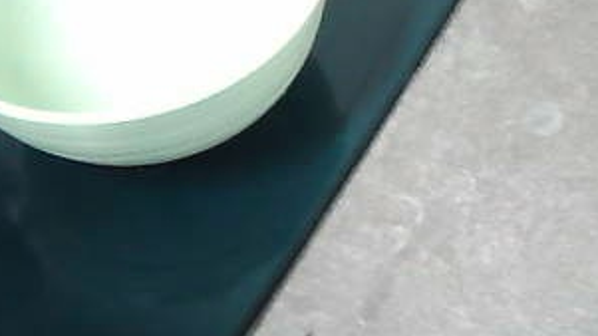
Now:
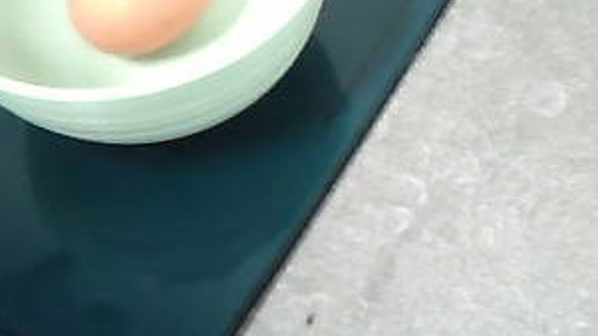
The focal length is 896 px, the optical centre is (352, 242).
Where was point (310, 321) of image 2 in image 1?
out of view
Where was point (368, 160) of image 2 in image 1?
[366, 178]
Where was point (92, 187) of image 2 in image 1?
[91, 207]
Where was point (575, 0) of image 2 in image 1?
[570, 21]
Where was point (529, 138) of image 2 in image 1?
[525, 157]
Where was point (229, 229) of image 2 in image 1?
[227, 248]
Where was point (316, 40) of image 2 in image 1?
[315, 57]
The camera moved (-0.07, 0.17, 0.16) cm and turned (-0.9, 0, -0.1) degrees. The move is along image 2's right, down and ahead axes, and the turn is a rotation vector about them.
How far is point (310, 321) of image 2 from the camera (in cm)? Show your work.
Match in image 1: out of view, so can't triangulate
Depth by eye ~ 27.8 cm
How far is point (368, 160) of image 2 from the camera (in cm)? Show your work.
Match in image 1: (366, 178)
Lens distortion: small
Corrected for the turn = (366, 178) rotated by (0.9, 0, 0.1) degrees = (366, 164)
Parallax in y = 164 - 160 = 4 px, too small to triangulate
Depth by eye ~ 30.6 cm
